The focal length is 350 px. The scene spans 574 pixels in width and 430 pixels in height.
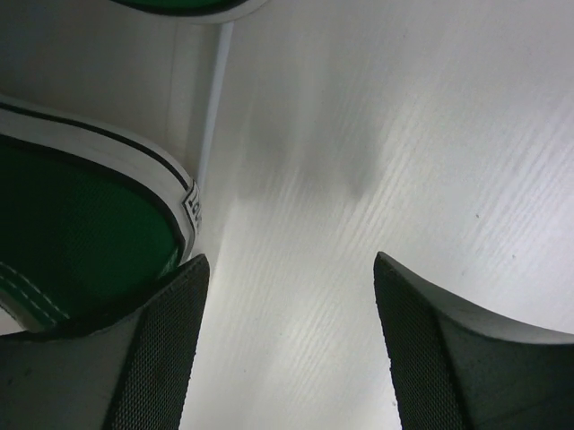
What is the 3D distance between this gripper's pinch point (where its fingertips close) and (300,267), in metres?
0.044

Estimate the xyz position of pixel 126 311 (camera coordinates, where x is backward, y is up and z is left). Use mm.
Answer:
(-87, -24, 41)

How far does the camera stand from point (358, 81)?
0.143m

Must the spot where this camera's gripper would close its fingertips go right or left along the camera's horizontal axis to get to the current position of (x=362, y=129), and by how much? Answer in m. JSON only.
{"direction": "right", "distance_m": 0.032}

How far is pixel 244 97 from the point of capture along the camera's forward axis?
0.486 ft

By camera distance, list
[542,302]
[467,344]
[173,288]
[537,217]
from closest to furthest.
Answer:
1. [467,344]
2. [173,288]
3. [537,217]
4. [542,302]

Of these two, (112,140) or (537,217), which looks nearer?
(112,140)

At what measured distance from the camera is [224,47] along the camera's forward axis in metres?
0.138

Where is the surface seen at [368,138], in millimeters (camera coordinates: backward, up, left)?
(-154, 34, -33)

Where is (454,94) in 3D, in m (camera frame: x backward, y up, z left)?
(-0.144, 0.050, -0.067)

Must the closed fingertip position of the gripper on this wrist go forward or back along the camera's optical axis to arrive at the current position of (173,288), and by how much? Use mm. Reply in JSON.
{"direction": "back", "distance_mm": 41}

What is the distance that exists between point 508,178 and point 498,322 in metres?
0.108

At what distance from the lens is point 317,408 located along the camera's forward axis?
0.254m

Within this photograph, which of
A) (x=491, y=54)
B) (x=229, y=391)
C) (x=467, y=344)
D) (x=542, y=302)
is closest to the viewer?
(x=467, y=344)

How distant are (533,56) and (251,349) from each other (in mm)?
212

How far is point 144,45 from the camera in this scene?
0.455 feet

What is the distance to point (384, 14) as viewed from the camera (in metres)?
0.131

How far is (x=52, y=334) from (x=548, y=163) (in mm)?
190

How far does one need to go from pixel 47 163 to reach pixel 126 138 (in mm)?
43

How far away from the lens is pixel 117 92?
148mm

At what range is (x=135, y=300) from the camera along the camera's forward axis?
0.095 m

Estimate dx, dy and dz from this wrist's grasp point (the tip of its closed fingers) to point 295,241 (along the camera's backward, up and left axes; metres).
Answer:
(-0.034, 0.006, -0.003)

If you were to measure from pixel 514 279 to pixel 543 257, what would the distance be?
1.8 centimetres

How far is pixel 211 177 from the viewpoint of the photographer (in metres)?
0.167

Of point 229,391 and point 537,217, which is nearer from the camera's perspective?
point 537,217

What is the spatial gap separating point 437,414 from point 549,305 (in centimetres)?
15.8
